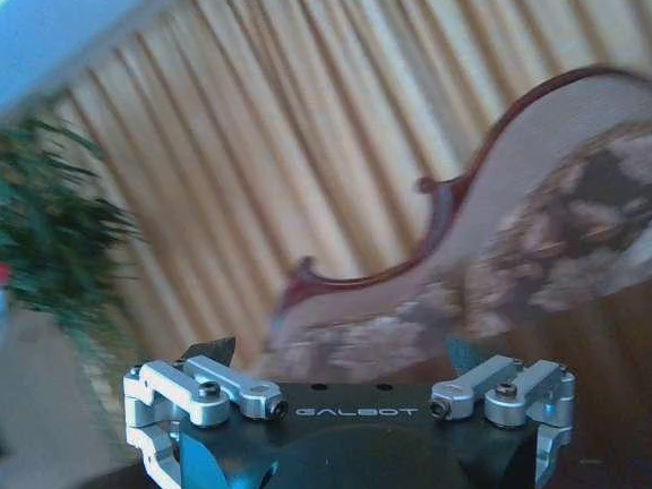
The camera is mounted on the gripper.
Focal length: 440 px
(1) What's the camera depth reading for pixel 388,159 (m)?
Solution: 2.14m.
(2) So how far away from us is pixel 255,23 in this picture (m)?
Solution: 2.17m.
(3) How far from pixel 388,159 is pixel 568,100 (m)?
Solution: 0.86m.
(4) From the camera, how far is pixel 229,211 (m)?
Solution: 2.38m.
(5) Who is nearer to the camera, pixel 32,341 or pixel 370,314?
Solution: Pixel 370,314.
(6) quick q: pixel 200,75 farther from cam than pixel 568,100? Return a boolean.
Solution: True
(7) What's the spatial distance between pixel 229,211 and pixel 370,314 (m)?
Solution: 1.13m.
